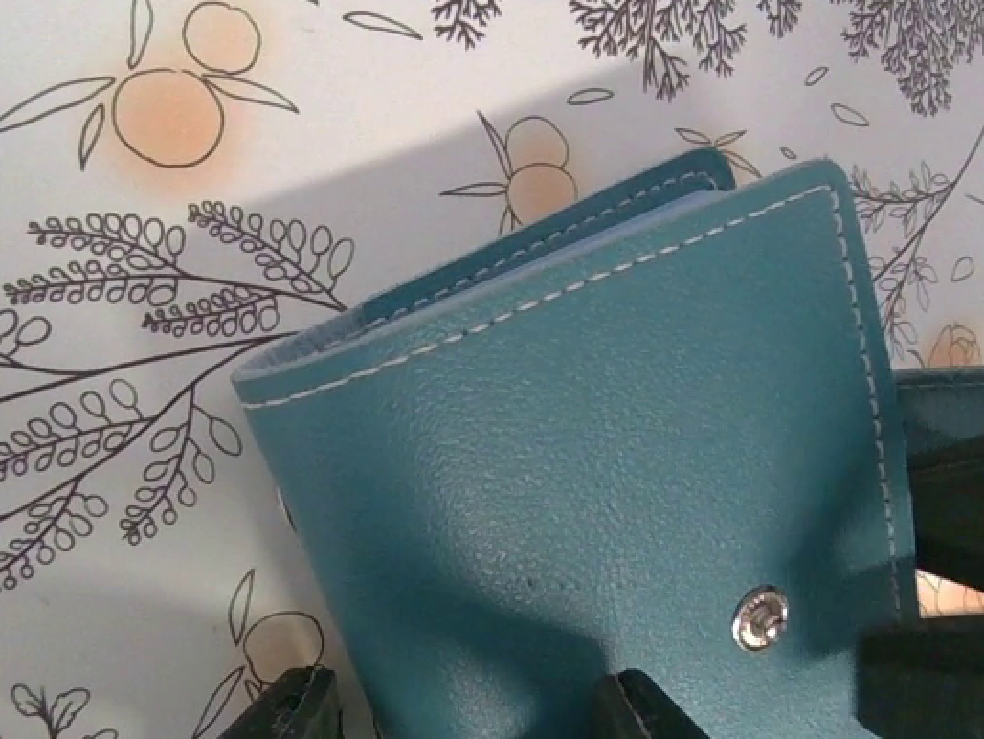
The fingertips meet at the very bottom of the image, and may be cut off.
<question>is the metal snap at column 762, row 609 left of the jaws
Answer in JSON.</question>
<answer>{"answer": false}</answer>
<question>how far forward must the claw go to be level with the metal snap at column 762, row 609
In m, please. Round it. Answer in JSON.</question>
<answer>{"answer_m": 0.01}</answer>
